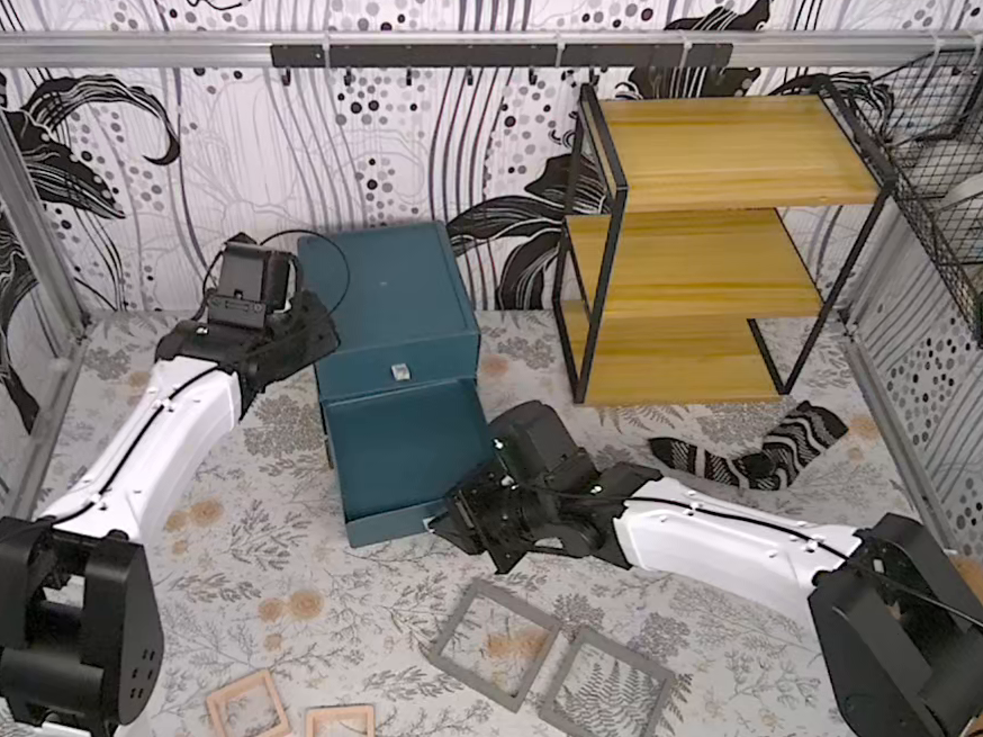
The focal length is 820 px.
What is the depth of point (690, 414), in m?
1.113
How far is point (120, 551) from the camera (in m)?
0.491
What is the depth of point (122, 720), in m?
0.509
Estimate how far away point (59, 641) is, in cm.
50.3
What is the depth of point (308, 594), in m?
0.954
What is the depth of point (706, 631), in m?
0.919
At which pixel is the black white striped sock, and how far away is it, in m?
(810, 427), 1.075 m
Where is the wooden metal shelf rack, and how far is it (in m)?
(709, 245), 1.081 m
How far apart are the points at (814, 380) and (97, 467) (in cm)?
98.2
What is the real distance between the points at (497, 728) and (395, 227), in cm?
66.9
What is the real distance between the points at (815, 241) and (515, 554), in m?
0.704
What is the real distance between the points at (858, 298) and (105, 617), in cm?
115.9
